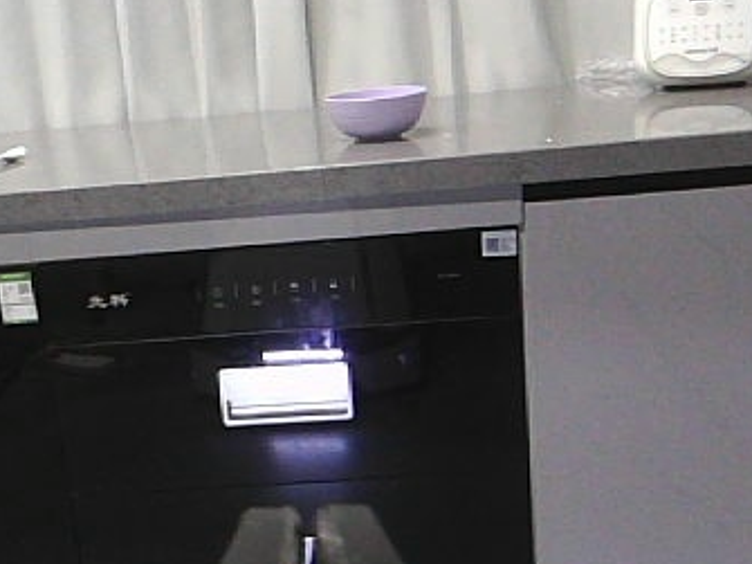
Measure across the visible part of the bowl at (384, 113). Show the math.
Real size: about 11.2 cm
Edges: (331, 113), (420, 113)
Size in pixels = 420 - 331 = 89 px
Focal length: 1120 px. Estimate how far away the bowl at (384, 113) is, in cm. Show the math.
Depth = focal length * real size / size in pixels = 1120 * 11.2 / 89 = 140.9 cm
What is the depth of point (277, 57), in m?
1.854
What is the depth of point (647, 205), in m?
1.254
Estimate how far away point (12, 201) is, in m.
1.308
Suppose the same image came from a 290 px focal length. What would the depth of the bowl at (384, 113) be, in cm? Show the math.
Depth = focal length * real size / size in pixels = 290 * 11.2 / 89 = 36.5 cm
